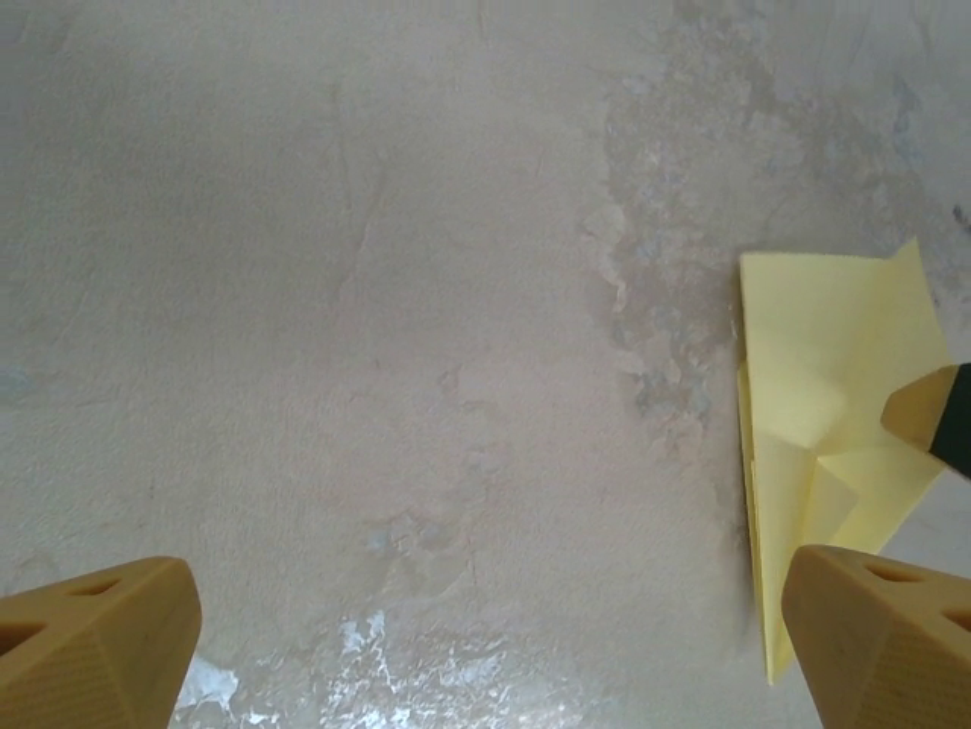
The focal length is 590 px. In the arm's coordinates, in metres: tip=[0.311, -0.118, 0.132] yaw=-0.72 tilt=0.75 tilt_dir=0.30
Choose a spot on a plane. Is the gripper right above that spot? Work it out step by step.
Plane: at (827, 441)
Going straight down, the gripper lands at: (328, 515)
Error right in the image ≈ 0.245 m
Error up in the image ≈ 0.029 m
Image right, in the arm's axes = (cos(yaw), sin(yaw)) = (cos(-0.72), sin(-0.72)) = (0.752, -0.659)
Image up, in the arm's axes = (-sin(yaw), cos(yaw)) = (0.659, 0.752)
Move = error right × image right + error up × image up = 0.245 × (0.752, -0.659) + 0.029 × (0.659, 0.752) = (0.203, -0.140) m
New position = tip + move = (0.311, -0.118) + (0.203, -0.140) = (0.514, -0.258) m
Length of the move = √(0.203² + (-0.140)²) = 0.247 m
Lined up (within 0.02 m)? 0.247 ≥ 0.02, so no
